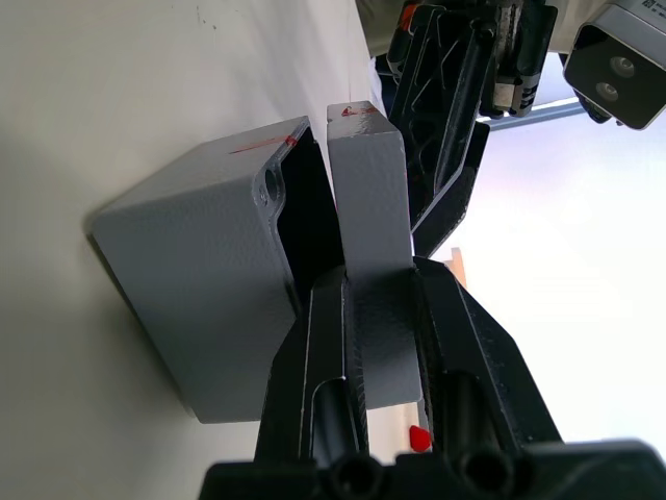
Behind the point at (231, 198), at a greater camera distance, sits the point at (637, 123), by 6.4 centimeters.
Along the camera's viewing axis, the point at (390, 240) is 8.8 centimeters out.
The camera is separated from the point at (384, 270) by 9.0 centimeters.
The range from the camera to the point at (358, 173) is 8.3 centimeters.
